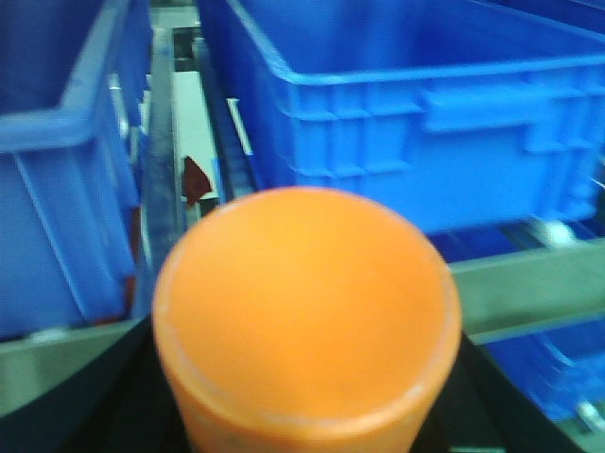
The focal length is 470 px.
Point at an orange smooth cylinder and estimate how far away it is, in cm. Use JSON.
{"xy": [307, 307], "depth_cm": 7.6}
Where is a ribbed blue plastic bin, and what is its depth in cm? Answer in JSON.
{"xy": [455, 112], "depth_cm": 37.7}
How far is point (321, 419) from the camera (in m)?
0.063
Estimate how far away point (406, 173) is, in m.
0.383
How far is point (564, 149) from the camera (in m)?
0.409
